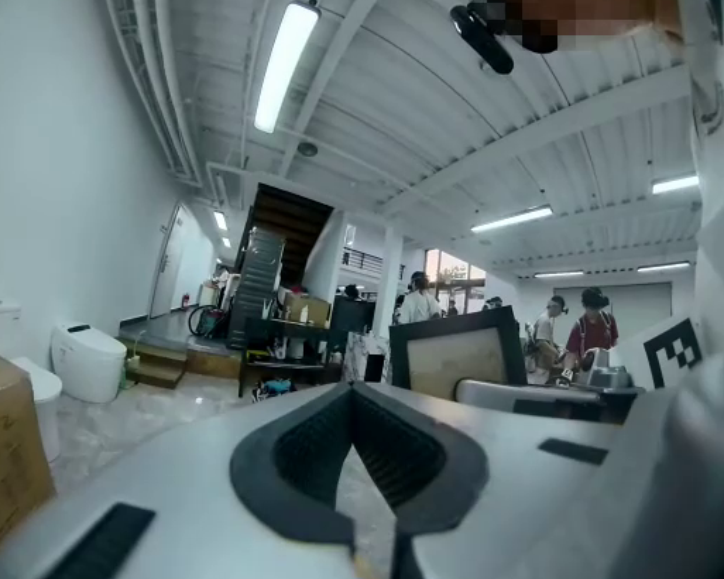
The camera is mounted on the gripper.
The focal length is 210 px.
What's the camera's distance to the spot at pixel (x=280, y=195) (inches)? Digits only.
118.1

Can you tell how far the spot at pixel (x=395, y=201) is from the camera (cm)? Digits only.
301.2

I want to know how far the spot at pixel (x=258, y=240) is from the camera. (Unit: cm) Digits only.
264.3

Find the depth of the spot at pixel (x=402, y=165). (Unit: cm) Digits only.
229.5

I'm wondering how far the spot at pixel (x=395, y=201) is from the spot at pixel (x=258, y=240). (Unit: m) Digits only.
2.051

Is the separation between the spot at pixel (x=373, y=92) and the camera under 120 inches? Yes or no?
yes

